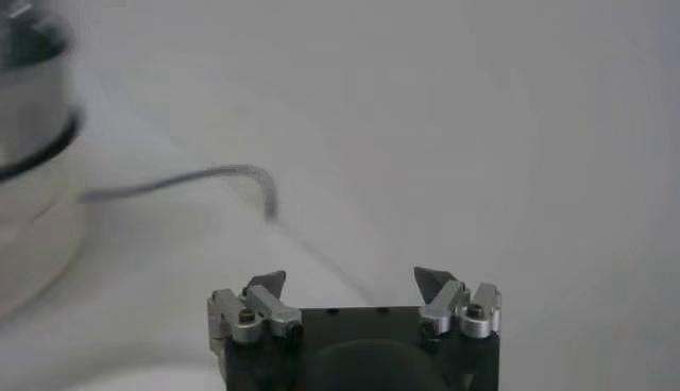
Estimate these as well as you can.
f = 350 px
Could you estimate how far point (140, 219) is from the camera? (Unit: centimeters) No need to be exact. approximately 43 centimeters
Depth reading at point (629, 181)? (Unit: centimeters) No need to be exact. approximately 30 centimeters
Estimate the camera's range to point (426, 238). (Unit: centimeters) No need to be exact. approximately 43 centimeters
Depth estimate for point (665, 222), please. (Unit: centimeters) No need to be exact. approximately 29 centimeters
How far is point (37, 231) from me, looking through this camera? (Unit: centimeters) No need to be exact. approximately 35 centimeters
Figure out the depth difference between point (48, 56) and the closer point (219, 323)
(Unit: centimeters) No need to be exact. approximately 10 centimeters
